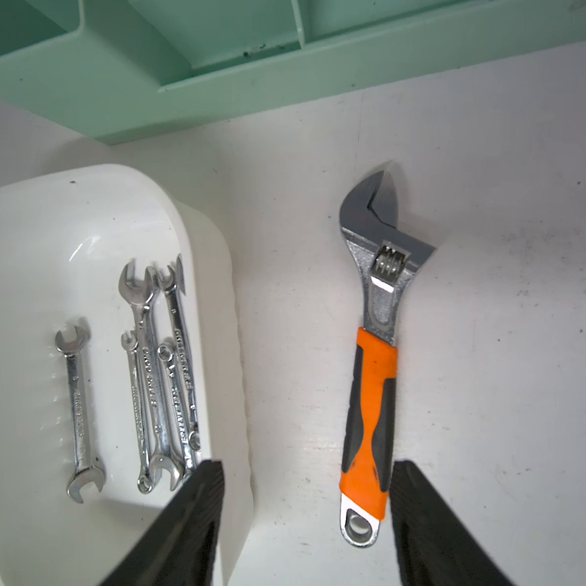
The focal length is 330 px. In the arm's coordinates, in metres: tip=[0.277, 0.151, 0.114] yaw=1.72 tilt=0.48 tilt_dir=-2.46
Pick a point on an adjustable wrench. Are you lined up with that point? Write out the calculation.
Adjustable wrench: pixel (373, 396)
Where the gripper would land: (346, 372)
Gap right in the picture ≈ 0.016 m
Gap up in the picture ≈ -0.007 m
Picture right, in the arm's axes = (cos(yaw), sin(yaw)) = (cos(1.72), sin(1.72)) = (-0.149, 0.989)
Picture up, in the arm's axes = (-sin(yaw), cos(yaw)) = (-0.989, -0.149)
Move = gap right × picture right + gap up × picture up = 0.016 × (-0.149, 0.989) + (-0.007) × (-0.989, -0.149) = (0.005, 0.017) m
Target = tip + move = (0.277, 0.151) + (0.005, 0.017) = (0.282, 0.168) m
Distance to move = √(0.005² + 0.017²) = 0.018 m
Lined up (within 0.02 m)? 0.018 < 0.02, so yes
